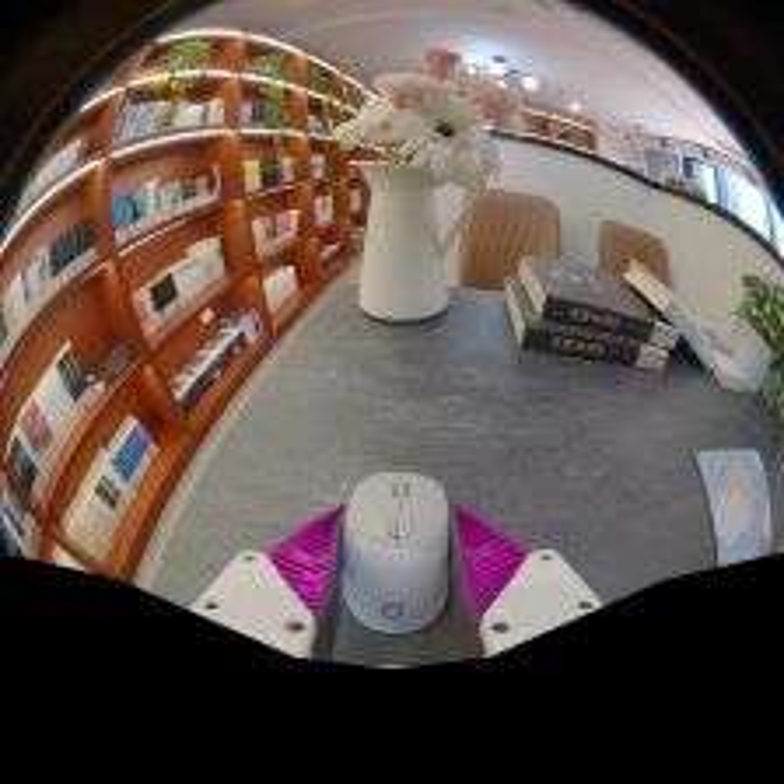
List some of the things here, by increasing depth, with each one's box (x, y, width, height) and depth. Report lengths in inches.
1. black hardcover book: [518, 256, 161, 94], 12.7 in
2. black hardcover book: [504, 276, 164, 95], 12.7 in
3. white pitcher vase: [354, 161, 129, 161], 13.4 in
4. black hardcover book: [150, 273, 28, 39], 38.9 in
5. wooden chair: [458, 189, 102, 101], 40.3 in
6. black hardcover book: [259, 158, 21, 31], 57.0 in

